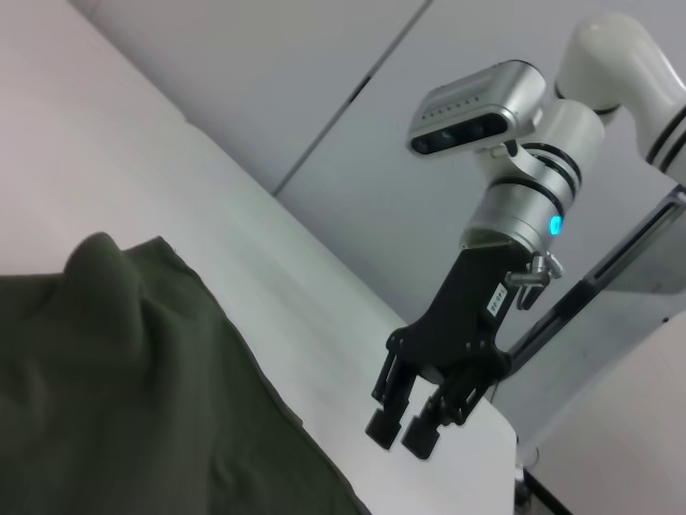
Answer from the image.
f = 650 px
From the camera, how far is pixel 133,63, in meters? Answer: Close to 0.94 meters.
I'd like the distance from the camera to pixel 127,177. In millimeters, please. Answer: Estimated at 598 millimeters.
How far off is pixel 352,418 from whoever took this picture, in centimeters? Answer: It's about 53 centimeters away.
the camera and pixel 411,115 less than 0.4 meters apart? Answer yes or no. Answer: No.
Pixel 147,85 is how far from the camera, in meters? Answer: Looks like 0.89 meters.
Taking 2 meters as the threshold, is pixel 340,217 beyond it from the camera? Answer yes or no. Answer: No.
